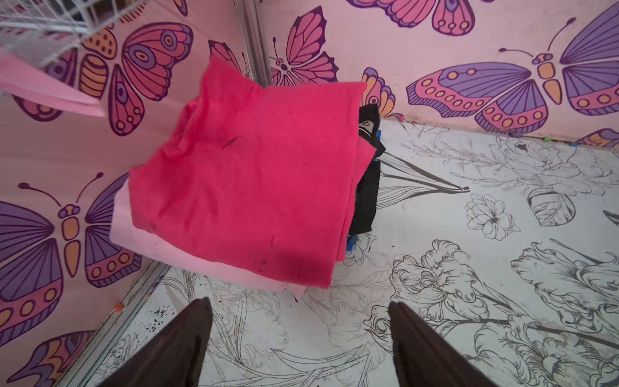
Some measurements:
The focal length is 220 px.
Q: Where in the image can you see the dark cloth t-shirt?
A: x=366, y=197
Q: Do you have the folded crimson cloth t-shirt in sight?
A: Yes
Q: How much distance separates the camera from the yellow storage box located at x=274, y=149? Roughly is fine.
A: I can't see the yellow storage box here.
